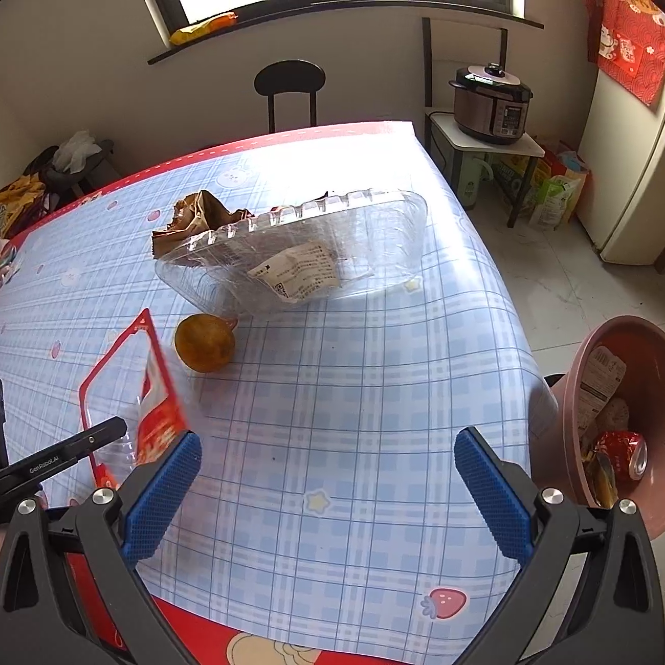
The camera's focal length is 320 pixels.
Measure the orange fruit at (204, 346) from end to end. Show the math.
Real size ≈ 4.9 cm
Opposite edges: (203, 373), (206, 313)
Apparent size = √((206 - 203)² + (373 - 313)²) = 60 px
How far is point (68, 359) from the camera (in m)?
0.32
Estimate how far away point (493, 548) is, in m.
0.14
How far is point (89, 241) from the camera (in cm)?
43.9
